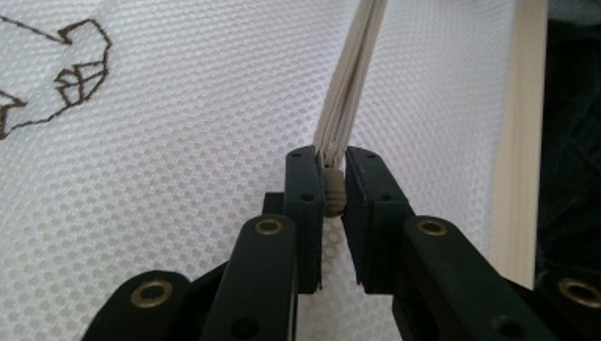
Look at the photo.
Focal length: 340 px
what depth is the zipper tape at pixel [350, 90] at Its depth is about 5.8 inches.
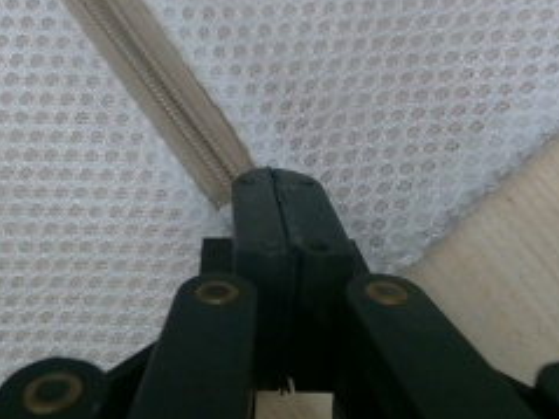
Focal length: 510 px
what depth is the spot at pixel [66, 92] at Its depth is about 4.5 inches.
